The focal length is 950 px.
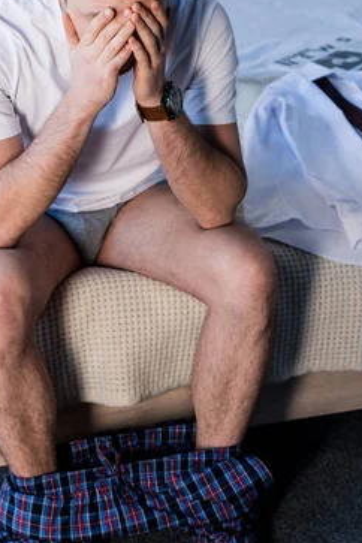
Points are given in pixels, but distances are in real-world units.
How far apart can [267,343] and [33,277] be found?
37 cm

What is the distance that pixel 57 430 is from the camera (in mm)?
1544

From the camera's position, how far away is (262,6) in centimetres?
263

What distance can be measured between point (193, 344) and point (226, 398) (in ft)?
0.34

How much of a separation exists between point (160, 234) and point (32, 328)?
280 millimetres

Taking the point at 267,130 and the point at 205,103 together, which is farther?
the point at 267,130

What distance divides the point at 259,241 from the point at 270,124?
47 cm

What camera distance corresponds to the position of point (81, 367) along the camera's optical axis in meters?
1.48

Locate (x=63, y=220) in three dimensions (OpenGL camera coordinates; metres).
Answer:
(-0.19, 0.08, -1.53)

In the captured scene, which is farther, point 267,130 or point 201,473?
point 267,130

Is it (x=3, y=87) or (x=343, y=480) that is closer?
(x=3, y=87)

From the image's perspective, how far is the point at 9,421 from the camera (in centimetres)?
136

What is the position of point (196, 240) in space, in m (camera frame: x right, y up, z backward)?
(0.02, 0.05, -1.47)

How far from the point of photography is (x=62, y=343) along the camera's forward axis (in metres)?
1.46

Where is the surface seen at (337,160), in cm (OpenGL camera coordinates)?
(29, 20, -175)

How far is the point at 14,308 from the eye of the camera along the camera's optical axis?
4.32 ft

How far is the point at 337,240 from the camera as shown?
1.59 m

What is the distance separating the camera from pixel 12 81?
1.37 m

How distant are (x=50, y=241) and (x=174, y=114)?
0.28 meters

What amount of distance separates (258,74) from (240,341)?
926mm

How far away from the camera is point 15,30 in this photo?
1.37 meters
